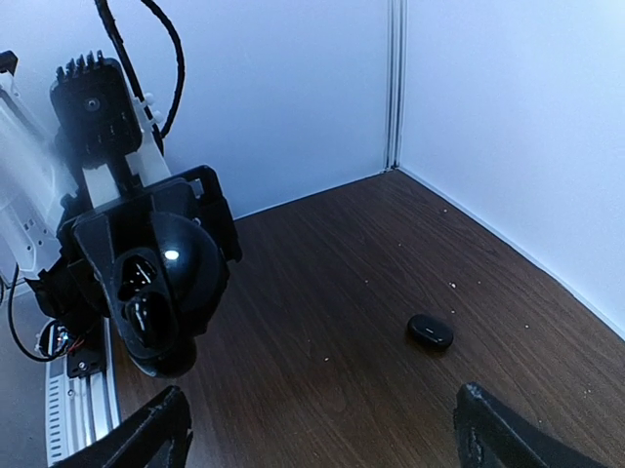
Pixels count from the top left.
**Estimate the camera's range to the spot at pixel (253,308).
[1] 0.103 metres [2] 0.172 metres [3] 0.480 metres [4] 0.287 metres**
3

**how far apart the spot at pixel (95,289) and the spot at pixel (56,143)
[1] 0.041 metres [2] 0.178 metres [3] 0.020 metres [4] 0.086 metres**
2

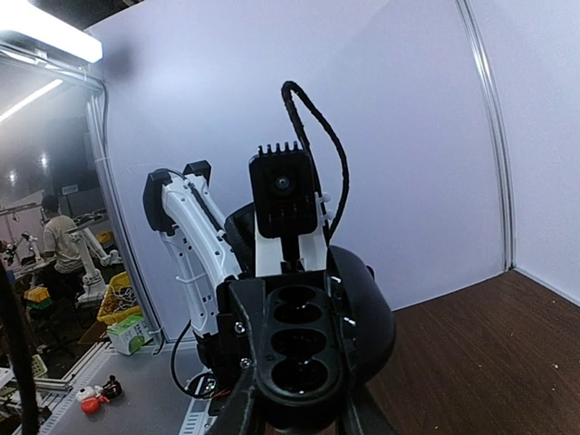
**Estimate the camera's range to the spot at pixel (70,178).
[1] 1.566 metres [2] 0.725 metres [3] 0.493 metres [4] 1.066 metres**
2

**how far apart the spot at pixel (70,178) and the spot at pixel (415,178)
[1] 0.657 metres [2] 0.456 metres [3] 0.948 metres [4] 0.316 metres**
3

